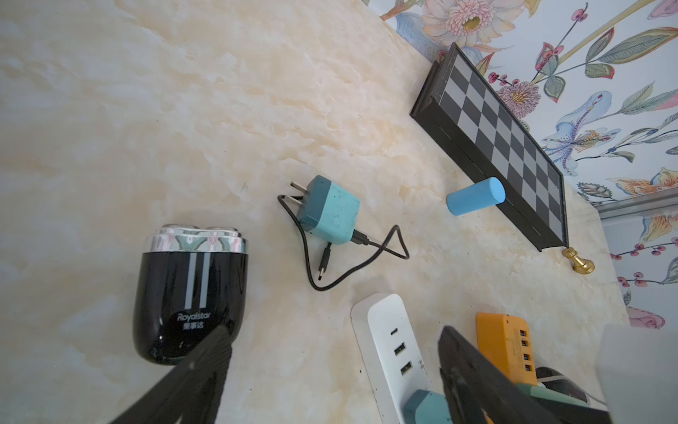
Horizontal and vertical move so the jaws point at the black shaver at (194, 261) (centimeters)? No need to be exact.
Left by 8 cm and up by 0 cm.
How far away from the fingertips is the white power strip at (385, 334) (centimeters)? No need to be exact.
11 cm.
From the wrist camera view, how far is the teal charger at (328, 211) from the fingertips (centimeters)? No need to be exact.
10 cm.
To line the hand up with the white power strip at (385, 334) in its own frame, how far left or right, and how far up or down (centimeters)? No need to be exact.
Right by 4 cm and down by 8 cm.
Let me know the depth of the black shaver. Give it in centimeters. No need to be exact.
13 cm.
